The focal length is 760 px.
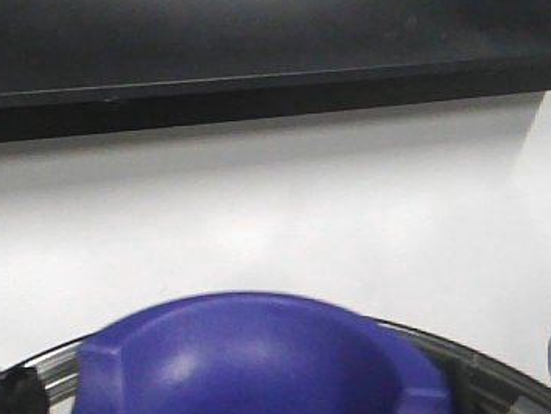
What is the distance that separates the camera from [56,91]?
1.071 ft

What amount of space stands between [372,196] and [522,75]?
11.7cm

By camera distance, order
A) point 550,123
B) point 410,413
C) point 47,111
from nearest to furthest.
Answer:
point 410,413 < point 47,111 < point 550,123

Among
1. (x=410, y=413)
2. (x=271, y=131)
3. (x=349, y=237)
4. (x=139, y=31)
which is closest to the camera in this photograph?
(x=410, y=413)

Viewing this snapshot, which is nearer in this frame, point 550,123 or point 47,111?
point 47,111

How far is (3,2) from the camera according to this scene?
331 millimetres

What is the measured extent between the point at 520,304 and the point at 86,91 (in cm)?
38.3

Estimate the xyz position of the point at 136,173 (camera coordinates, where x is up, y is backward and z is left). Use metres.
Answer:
(0.019, -0.427, 0.079)

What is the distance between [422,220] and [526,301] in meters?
0.123

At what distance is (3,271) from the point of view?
411mm

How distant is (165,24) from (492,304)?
1.099ft

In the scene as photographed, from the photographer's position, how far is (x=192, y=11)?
1.210 feet

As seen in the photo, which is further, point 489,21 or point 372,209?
point 372,209

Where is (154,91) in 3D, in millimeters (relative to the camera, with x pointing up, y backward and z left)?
(53, -345, 55)

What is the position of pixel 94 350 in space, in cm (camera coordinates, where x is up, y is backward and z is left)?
(-2.0, -10.5, 2.5)

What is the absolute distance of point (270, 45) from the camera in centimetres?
38.3

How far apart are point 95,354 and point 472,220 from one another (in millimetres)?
461

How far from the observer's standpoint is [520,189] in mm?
545

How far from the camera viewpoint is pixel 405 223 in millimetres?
515

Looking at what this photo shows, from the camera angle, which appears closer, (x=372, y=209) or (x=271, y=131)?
(x=271, y=131)

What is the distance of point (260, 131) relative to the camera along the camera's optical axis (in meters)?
0.453

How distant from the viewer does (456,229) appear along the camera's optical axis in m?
0.534

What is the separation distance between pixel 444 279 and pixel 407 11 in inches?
8.02
